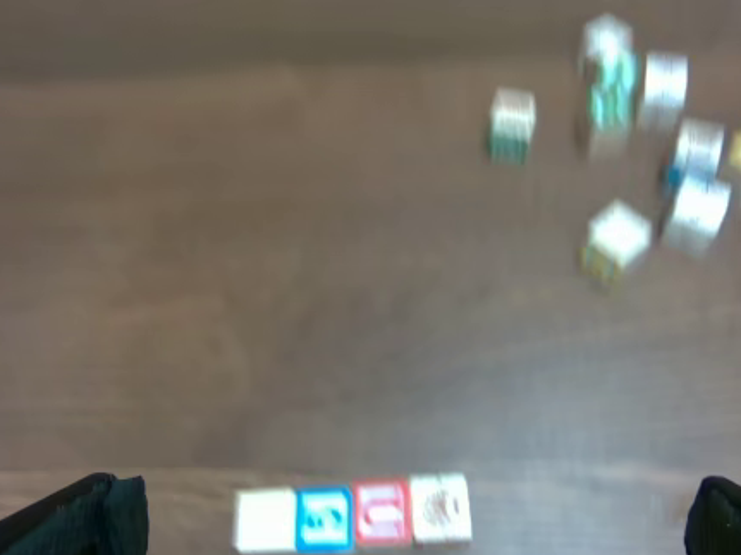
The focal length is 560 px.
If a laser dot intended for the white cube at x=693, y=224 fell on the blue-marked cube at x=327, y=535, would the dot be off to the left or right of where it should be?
left
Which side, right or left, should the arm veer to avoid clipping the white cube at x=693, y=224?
left
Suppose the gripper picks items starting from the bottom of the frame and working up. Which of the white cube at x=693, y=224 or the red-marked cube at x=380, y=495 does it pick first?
the red-marked cube
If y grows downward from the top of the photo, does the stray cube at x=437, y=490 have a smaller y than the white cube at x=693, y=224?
no
